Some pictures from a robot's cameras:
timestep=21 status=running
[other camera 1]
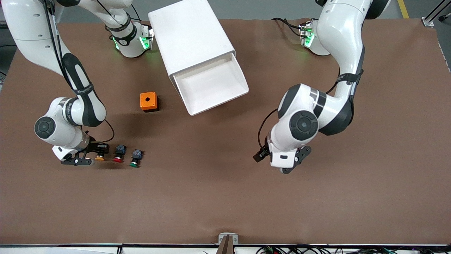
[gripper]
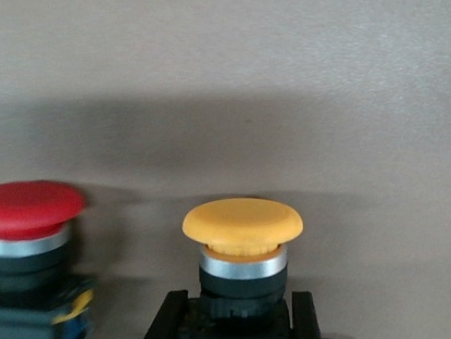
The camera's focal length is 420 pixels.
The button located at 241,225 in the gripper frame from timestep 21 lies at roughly 130 millimetres from the camera.
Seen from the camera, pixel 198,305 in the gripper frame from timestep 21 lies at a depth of 144 millimetres.
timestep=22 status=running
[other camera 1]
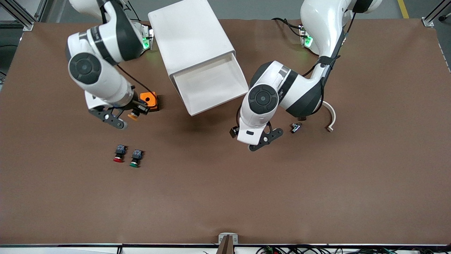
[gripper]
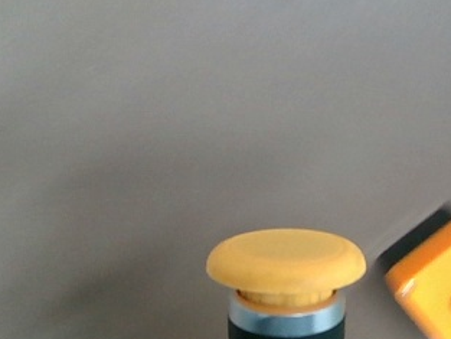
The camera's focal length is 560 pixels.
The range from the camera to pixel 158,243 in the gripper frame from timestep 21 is 172 millimetres.
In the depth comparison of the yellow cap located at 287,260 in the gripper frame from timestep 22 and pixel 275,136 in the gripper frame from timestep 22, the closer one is the yellow cap located at 287,260 in the gripper frame from timestep 22.
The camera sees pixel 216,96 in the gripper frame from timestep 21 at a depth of 159 millimetres.
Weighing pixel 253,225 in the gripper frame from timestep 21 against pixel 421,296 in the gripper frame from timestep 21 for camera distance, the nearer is pixel 253,225 in the gripper frame from timestep 21.
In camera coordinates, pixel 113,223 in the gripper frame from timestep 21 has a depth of 172 millimetres.
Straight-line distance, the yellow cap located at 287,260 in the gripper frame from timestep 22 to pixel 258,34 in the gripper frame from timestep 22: 292 millimetres.
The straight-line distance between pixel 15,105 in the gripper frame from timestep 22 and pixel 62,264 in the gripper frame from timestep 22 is 121 millimetres.
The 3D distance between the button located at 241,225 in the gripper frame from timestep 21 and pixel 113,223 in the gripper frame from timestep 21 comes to 65 millimetres.
